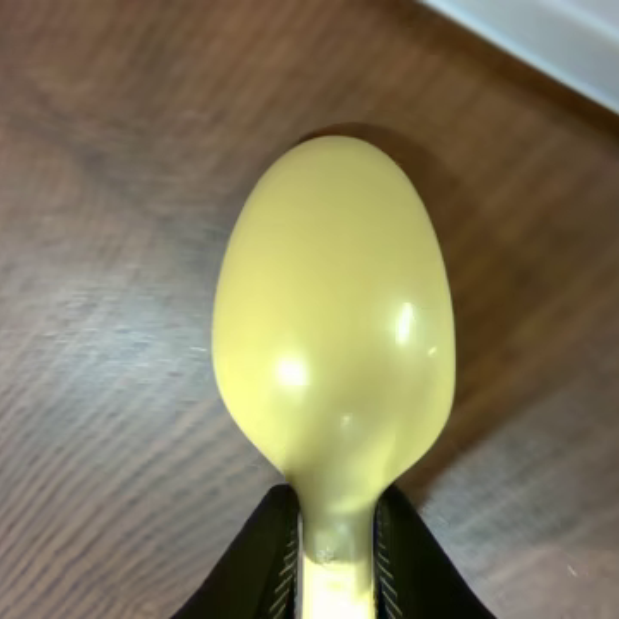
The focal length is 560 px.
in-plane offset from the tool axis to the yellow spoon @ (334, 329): right 0 millimetres, up 39 millimetres
